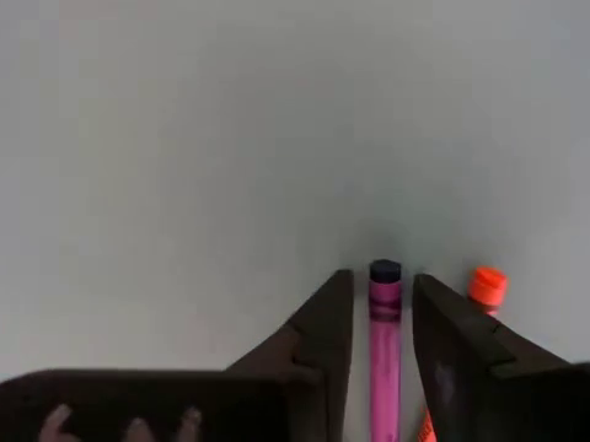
Prompt: Find the distance between the orange crayon @ [481, 291] and the camera. (Unit: cm) Tell me briefly.
Response: Estimated at 9.7cm.

Prompt: how much do i slide the jaws over and up or down so they're lined up on the thin purple paper-wrapped crayon @ [385, 338]
(Unit: cm) Tell me briefly.
Response: Jog 0.1cm right and 0.7cm down.

Prompt: Which way should I jog the tool to line it up with the orange crayon @ [481, 291], left or right? Tell me briefly.
Response: Going by the photo, right.

